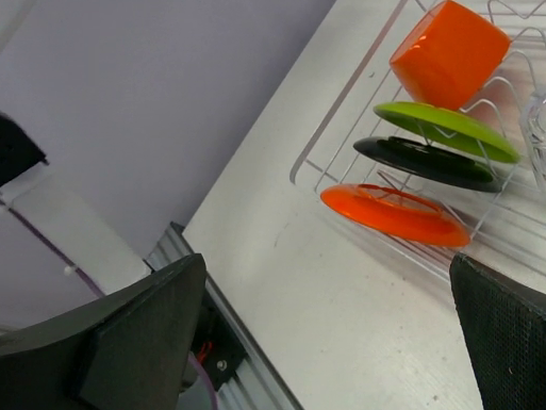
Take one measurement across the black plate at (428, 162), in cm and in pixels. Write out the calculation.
True span ≈ 13.7 cm
Edges: (358, 141), (501, 183)
Span in pixels = √((501 − 358)² + (183 − 141)²) = 149 px
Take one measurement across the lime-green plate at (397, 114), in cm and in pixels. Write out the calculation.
True span ≈ 12.6 cm
Edges: (379, 104), (514, 149)
Span in pixels = √((514 − 379)² + (149 − 104)²) = 142 px
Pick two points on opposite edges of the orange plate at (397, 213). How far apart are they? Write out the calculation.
True span ≈ 13.7 cm
Edges: (324, 190), (467, 235)
Span in pixels = √((467 − 324)² + (235 − 190)²) = 150 px
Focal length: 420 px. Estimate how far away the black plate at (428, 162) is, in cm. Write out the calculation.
Depth = focal length × true span ÷ span in pixels = 420 × 13.7 ÷ 149 = 38.6 cm
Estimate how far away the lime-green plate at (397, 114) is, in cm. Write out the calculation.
Depth = focal length × true span ÷ span in pixels = 420 × 12.6 ÷ 142 = 37.3 cm
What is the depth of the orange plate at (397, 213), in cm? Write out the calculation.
Depth = focal length × true span ÷ span in pixels = 420 × 13.7 ÷ 150 = 38.4 cm
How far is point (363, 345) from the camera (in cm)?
46.1
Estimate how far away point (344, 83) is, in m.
0.683
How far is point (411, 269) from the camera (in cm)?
46.2
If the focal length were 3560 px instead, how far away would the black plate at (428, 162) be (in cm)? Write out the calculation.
Depth = focal length × true span ÷ span in pixels = 3560 × 13.7 ÷ 149 = 327.3 cm
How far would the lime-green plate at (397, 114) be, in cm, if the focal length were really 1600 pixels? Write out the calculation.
Depth = focal length × true span ÷ span in pixels = 1600 × 12.6 ÷ 142 = 142.0 cm
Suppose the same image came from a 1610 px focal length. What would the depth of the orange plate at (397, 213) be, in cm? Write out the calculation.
Depth = focal length × true span ÷ span in pixels = 1610 × 13.7 ÷ 150 = 147.0 cm
